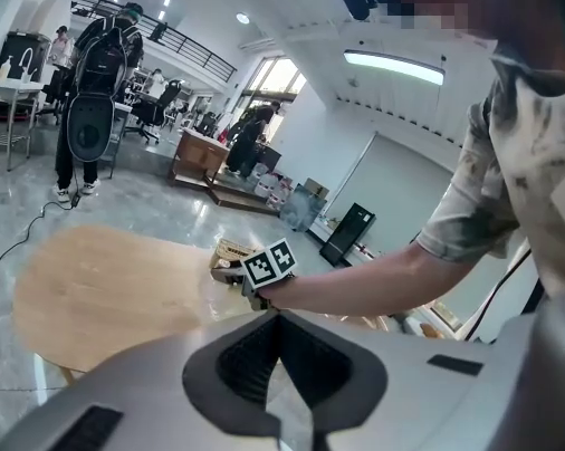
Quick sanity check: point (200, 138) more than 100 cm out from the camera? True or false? True.
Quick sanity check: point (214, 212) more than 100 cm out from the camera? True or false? True.
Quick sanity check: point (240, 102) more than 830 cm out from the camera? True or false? False.
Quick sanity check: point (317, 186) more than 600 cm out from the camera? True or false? False.
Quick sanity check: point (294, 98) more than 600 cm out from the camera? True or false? False.
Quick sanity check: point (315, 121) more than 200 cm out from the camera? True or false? True.
